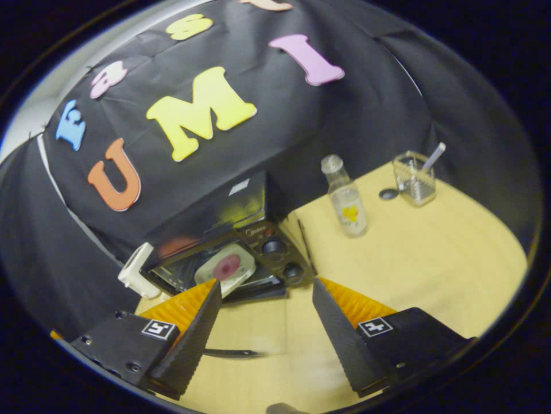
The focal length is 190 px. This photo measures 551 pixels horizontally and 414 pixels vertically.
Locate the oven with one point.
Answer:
(221, 259)

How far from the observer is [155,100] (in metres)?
0.47

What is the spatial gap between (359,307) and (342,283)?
0.739ft

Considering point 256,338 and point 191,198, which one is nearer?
point 256,338

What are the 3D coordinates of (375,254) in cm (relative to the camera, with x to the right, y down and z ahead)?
(19.5, 10.1, 30.7)

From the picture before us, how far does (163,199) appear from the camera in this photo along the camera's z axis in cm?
64.4

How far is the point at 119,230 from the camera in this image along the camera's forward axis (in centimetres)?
67.4

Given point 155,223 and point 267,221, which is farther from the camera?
point 155,223

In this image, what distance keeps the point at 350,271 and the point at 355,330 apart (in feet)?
0.87

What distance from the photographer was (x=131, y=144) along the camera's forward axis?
52.6cm

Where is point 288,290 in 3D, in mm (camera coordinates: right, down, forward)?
(28, 186, 330)

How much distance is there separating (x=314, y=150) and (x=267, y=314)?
582mm

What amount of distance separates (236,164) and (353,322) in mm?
626

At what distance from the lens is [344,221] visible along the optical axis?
36.0 centimetres

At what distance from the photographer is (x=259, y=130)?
58.2cm

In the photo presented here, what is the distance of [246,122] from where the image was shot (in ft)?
1.87

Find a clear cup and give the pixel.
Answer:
(414, 178)

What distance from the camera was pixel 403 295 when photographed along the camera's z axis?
20.3 centimetres

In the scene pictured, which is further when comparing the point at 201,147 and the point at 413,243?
the point at 201,147

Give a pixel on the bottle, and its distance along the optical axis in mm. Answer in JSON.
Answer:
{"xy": [348, 202], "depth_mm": 327}
